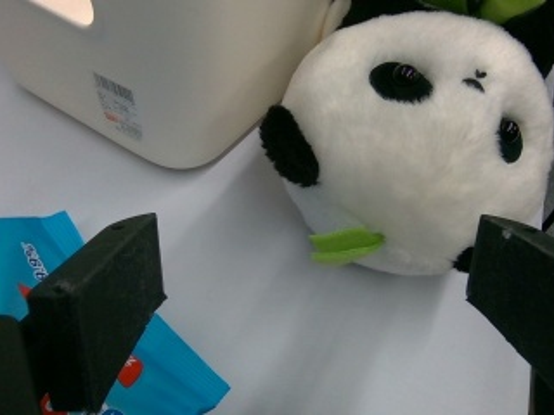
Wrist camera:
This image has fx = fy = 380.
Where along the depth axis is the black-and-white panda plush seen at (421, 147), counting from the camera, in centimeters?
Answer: 14.4
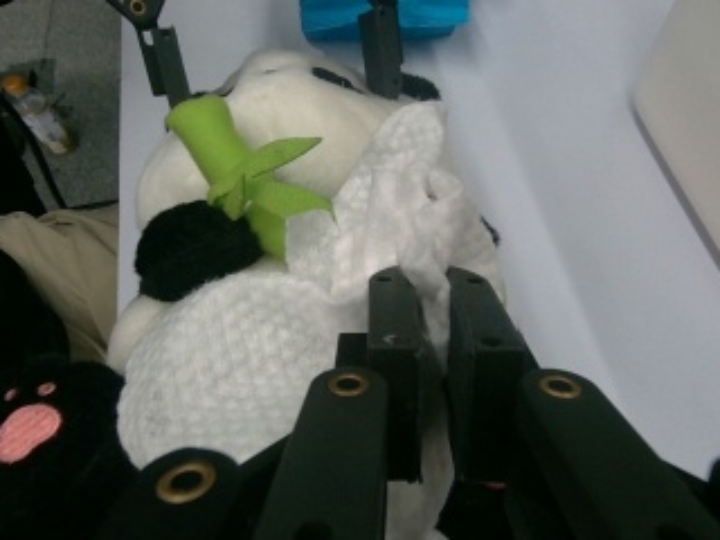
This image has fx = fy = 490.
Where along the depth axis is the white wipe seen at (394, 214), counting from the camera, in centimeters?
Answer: 11.6
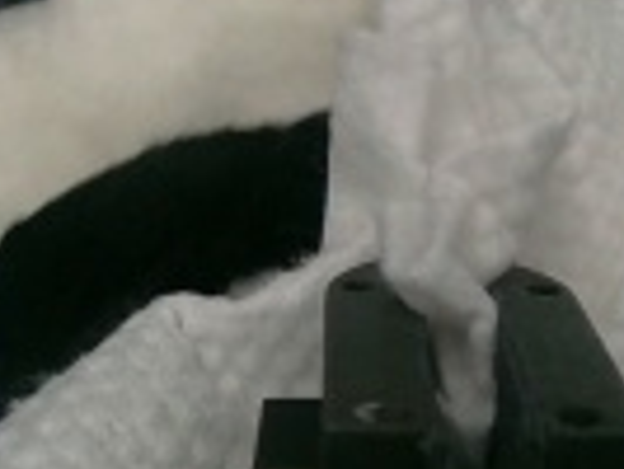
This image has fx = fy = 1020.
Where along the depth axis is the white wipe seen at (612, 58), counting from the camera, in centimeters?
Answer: 14.5
